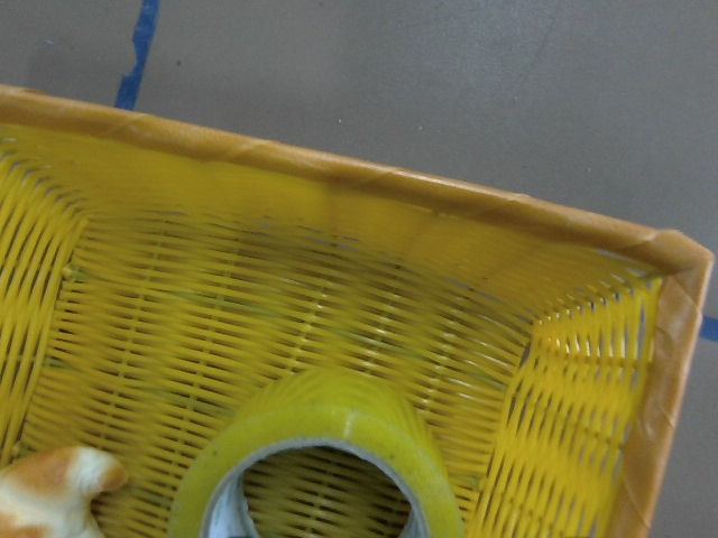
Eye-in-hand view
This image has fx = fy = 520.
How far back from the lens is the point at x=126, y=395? ~24.1 centimetres
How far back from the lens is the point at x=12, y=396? ~23.4 centimetres
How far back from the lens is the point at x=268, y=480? ~23.6 centimetres
